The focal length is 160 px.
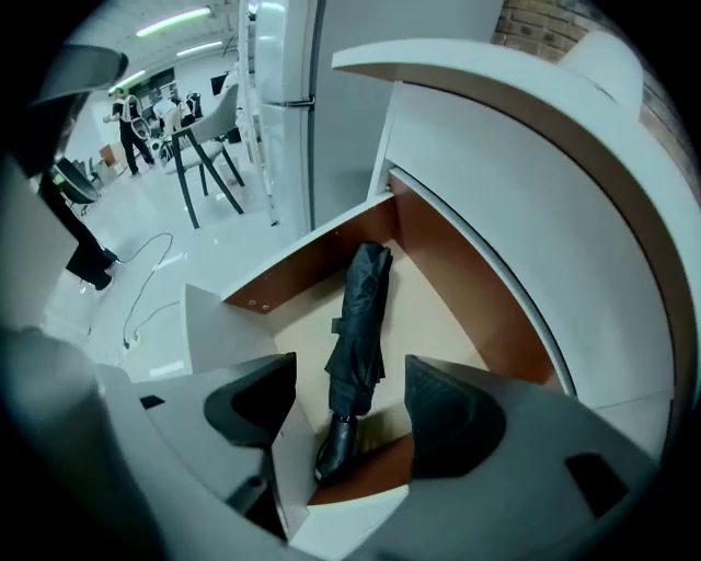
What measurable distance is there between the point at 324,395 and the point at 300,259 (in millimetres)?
178

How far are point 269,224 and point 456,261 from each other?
1004 mm

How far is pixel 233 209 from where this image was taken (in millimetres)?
967

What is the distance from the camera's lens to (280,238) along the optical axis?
2.784 ft

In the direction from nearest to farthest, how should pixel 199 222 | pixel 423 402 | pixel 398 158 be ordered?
pixel 423 402, pixel 398 158, pixel 199 222

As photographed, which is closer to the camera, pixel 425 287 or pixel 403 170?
pixel 403 170

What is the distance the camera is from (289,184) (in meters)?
0.312

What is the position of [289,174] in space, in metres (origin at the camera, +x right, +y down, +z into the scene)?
(-0.123, -0.209, 0.292)

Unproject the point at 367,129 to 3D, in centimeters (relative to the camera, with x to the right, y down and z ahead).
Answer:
(3.7, -32.5, 29.0)

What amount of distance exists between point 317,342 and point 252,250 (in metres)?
0.820

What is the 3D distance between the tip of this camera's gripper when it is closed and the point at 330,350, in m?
0.113

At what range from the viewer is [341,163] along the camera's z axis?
33.6cm

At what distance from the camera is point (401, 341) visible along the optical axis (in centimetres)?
20.1

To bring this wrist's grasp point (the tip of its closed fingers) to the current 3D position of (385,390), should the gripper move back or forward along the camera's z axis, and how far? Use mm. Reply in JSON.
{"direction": "forward", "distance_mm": 77}

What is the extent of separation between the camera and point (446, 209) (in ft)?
0.415

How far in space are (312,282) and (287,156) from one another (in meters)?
0.244

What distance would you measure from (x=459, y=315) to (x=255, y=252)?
3.042ft

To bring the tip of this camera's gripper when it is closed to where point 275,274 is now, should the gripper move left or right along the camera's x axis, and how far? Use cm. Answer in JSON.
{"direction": "left", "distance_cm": 8.4}

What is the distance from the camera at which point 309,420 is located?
7.01 inches

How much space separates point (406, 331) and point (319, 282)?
141 mm

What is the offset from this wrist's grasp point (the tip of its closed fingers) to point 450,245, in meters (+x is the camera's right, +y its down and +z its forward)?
(0.100, -0.083, 0.033)

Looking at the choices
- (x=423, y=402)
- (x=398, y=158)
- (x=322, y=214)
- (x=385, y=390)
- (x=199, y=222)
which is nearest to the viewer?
(x=423, y=402)

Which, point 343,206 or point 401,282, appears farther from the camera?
point 343,206

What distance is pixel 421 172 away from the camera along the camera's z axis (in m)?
0.126

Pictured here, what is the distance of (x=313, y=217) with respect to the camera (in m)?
0.423

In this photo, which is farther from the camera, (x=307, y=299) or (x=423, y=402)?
(x=307, y=299)

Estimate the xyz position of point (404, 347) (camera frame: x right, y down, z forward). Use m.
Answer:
(0.069, 0.089, 0.198)
